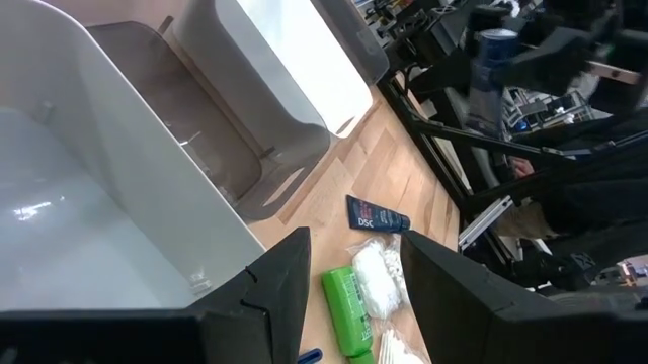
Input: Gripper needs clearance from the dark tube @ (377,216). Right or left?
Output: left
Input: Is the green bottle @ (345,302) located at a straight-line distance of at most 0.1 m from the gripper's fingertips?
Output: no
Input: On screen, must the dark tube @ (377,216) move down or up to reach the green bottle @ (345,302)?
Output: down
